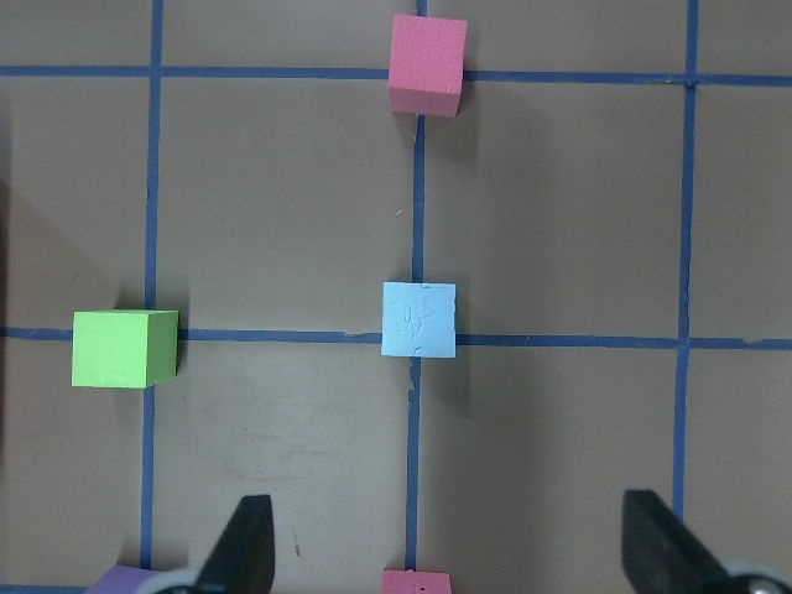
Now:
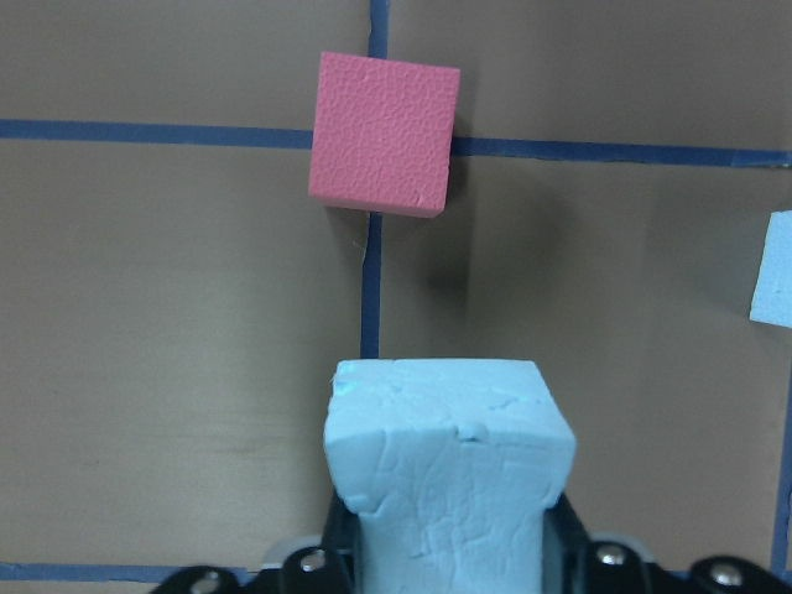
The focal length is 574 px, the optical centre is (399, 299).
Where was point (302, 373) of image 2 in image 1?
[378, 213]
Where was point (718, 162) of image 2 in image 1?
[628, 81]
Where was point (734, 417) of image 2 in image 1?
[648, 239]
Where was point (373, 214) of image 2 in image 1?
[420, 116]
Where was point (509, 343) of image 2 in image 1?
[503, 193]
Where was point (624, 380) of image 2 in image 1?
[576, 215]
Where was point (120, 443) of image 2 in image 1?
[269, 257]
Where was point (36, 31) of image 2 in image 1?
[227, 17]
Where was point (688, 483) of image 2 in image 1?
[621, 281]
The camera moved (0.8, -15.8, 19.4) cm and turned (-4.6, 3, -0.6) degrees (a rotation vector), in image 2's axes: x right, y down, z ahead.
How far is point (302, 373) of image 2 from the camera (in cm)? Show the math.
Match in image 1: (378, 213)
Lens distortion: small
Corrected for the turn = (378, 213) rotated by (4.6, -3, 0.6) degrees = (348, 164)
Disparity in y = 164 − 373 = -209 px
Pixels from centre = 164 − 299 = -135 px
Depth = (focal length × move down − pixels from centre × move ahead) / disparity = (574 × (-15.8) − (-135) × 19.4) / (-209) = (-9069.2 − (-2619)) / (-209) = -6450.2 / (-209) = 30.9 cm
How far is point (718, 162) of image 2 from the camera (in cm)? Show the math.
Match in image 1: (628, 81)
Lens distortion: small
Corrected for the turn = (628, 81) rotated by (4.6, -3, 0.6) degrees = (603, 34)
Disparity in y = 34 − 162 = -128 px
Pixels from centre = 34 − 299 = -265 px
Depth = (focal length × move down − pixels from centre × move ahead) / disparity = (574 × (-15.8) − (-265) × 19.4) / (-128) = (-9069.2 − (-5141)) / (-128) = -3928.2 / (-128) = 30.7 cm
